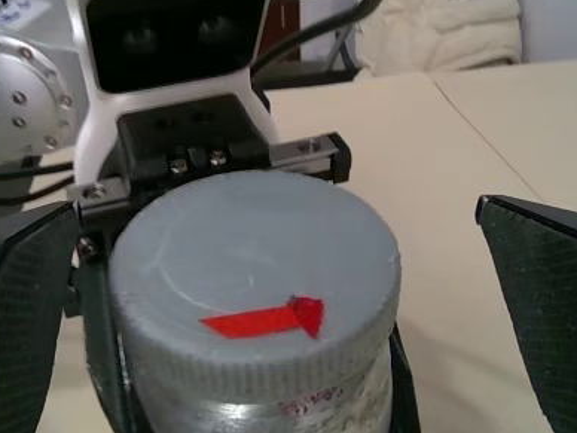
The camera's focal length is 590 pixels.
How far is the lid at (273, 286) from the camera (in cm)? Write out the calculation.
Physical size ≈ 4.2 cm
Edges: (112, 286), (399, 286)
Size in pixels = 399 - 112 = 287 px
Distance = focal length · physical size / size in pixels = 590 · 4.2 / 287 = 8.6 cm
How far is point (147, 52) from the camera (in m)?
0.138
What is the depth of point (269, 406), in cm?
7.9
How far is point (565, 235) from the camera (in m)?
0.078
